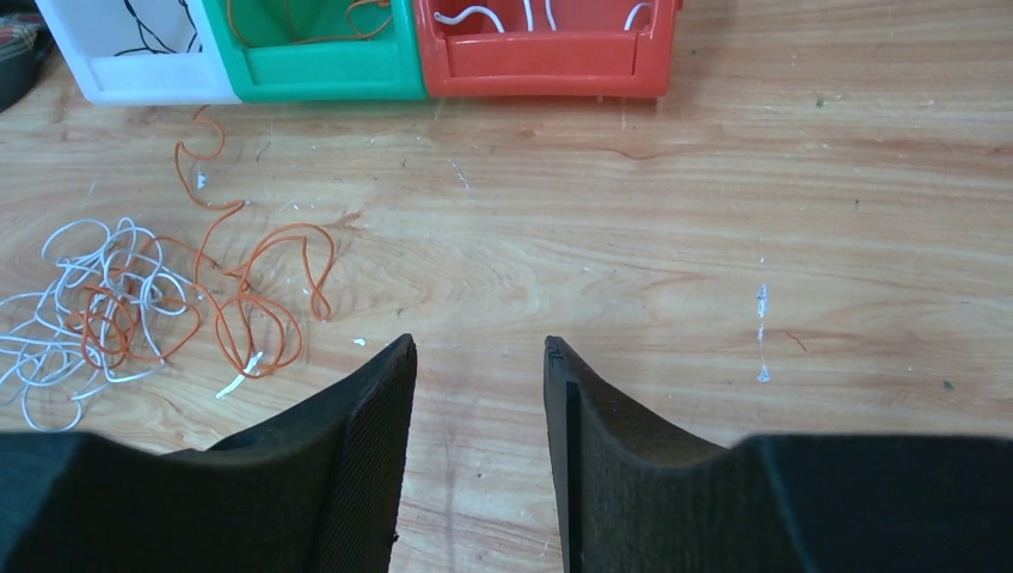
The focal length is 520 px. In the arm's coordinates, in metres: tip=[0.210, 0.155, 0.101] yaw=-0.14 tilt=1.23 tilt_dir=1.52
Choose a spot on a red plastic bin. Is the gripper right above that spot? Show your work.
Red plastic bin: pixel (589, 59)
Spot straight below the gripper: (539, 394)
Offset right in the image ≈ 0.034 m
Offset up in the image ≈ 0.146 m
Image right, in the arm's axes = (cos(yaw), sin(yaw)) = (cos(-0.14), sin(-0.14)) = (0.990, -0.140)
Image up, in the arm's axes = (-sin(yaw), cos(yaw)) = (0.140, 0.990)
Move = offset right · image right + offset up · image up = 0.034 · (0.990, -0.140) + 0.146 · (0.140, 0.990) = (0.054, 0.140) m
New position = tip + move = (0.210, 0.155) + (0.054, 0.140) = (0.264, 0.295) m
Length of the move = √(0.054² + 0.140²) = 0.150 m
Lined up (within 0.02 m)? 0.150 ≥ 0.02, so no
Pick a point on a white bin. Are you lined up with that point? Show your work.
White bin: pixel (139, 78)
Spot straight below the gripper: (539, 394)
Offset right in the image ≈ -0.239 m
Offset up in the image ≈ 0.193 m
Image right, in the arm's axes = (cos(yaw), sin(yaw)) = (cos(-0.14), sin(-0.14)) = (0.990, -0.140)
Image up, in the arm's axes = (-sin(yaw), cos(yaw)) = (0.140, 0.990)
Move = offset right · image right + offset up · image up = -0.239 · (0.990, -0.140) + 0.193 · (0.140, 0.990) = (-0.210, 0.225) m
New position = tip + move = (0.210, 0.155) + (-0.210, 0.225) = (0.000, 0.380) m
Length of the move = √((-0.210)² + 0.225²) = 0.308 m
Lined up (within 0.02 m)? 0.308 ≥ 0.02, so no
